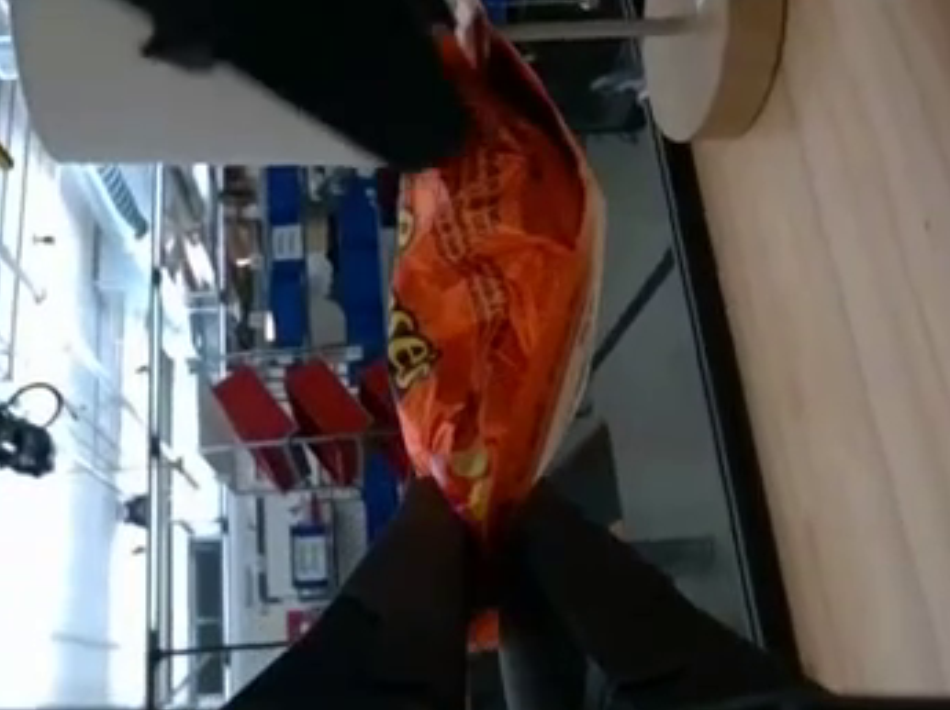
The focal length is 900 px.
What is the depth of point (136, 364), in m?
5.02
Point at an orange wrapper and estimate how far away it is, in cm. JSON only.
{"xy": [502, 213], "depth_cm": 9.9}
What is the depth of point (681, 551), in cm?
278.3
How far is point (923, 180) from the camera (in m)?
0.38
